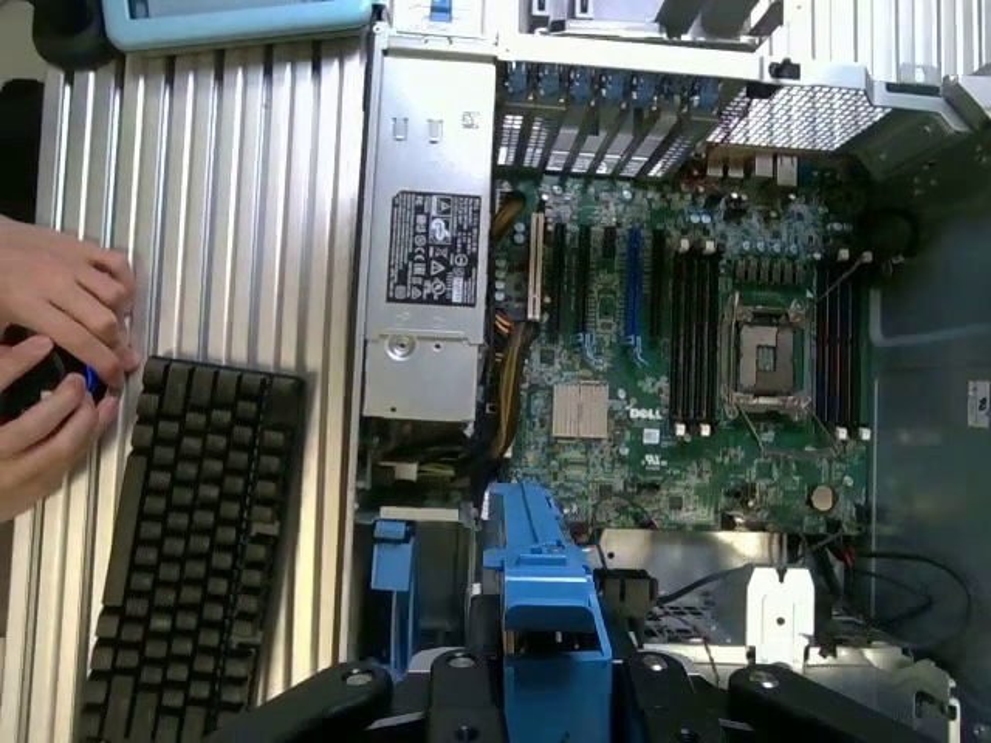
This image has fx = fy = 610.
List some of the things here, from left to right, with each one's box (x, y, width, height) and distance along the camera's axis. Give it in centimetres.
black keyboard: [76, 358, 229, 385]; 45.8 cm
green motherboard: [491, 164, 379, 370]; 49.9 cm

